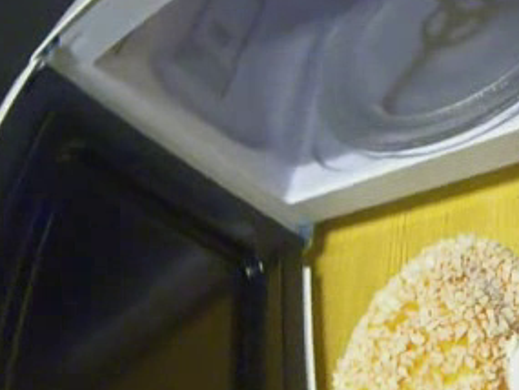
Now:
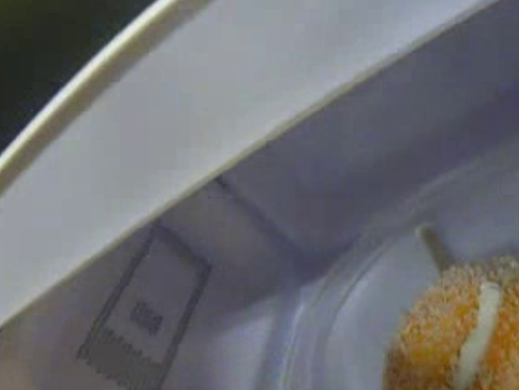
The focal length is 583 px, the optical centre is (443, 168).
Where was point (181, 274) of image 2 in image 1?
[245, 5]
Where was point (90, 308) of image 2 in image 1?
[183, 25]
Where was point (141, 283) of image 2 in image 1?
[216, 10]
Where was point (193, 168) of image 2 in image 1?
out of view
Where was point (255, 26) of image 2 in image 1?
out of view
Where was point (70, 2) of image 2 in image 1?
out of view
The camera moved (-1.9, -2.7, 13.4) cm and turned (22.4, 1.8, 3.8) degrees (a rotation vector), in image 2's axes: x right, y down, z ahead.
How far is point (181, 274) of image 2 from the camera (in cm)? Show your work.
In image 1: (245, 5)
Lens distortion: too large to triangulate
Depth: about 32.6 cm
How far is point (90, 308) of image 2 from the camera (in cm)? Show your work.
In image 1: (183, 25)
Lens distortion: too large to triangulate
Depth: about 24.3 cm
